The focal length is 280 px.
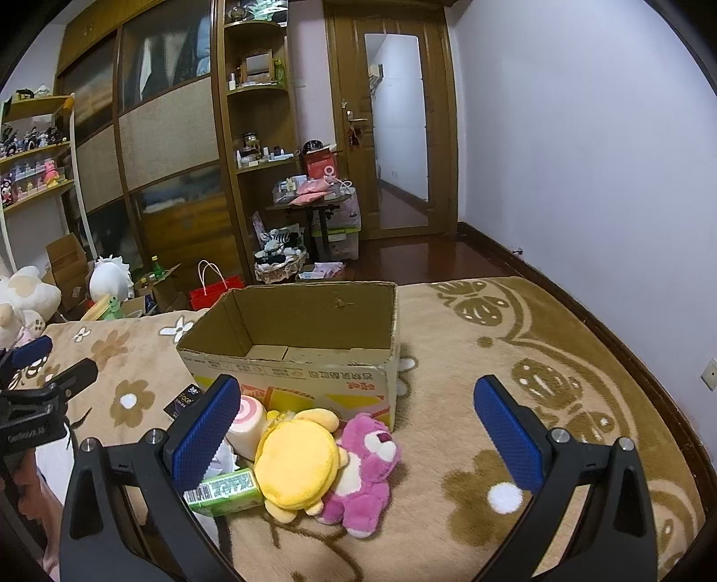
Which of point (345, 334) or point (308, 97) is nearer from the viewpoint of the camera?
point (345, 334)

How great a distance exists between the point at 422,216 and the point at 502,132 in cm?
97.3

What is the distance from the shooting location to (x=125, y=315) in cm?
82.3

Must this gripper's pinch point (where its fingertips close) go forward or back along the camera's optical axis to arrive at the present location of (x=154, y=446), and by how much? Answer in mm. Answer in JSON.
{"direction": "back", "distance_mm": 75}

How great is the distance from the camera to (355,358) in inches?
15.27

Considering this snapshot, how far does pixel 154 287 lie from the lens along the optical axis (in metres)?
1.04

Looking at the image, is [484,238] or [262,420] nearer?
[262,420]

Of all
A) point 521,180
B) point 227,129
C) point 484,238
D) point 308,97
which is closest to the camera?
point 227,129

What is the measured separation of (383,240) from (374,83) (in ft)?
4.10

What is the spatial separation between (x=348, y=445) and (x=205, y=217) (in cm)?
152.5

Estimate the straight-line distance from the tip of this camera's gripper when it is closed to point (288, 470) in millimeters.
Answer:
137

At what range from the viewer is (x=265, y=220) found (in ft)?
5.13

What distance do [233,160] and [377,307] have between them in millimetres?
1246

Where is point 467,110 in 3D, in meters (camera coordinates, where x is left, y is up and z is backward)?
(-0.818, 1.398, -1.603)

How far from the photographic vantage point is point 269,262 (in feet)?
4.48

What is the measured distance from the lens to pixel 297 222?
1.63 m

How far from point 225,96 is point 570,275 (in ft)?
6.22

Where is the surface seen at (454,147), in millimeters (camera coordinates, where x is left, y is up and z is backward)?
(-739, 1153, -1807)

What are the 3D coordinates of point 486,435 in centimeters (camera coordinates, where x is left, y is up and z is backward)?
(-14.2, -15.3, -25.4)

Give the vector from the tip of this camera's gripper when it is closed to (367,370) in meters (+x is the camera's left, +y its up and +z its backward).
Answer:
(-0.007, -0.025, -0.099)

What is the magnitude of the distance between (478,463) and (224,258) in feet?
5.16

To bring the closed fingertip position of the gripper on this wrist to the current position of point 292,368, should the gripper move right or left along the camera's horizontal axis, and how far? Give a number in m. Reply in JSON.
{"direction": "left", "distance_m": 0.060}

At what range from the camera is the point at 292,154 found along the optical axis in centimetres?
135.2

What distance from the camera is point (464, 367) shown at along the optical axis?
34.2 cm

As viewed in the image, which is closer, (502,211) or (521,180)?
(521,180)

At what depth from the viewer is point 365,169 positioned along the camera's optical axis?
1.85 meters

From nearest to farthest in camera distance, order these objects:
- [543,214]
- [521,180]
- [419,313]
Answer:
[419,313] < [543,214] < [521,180]
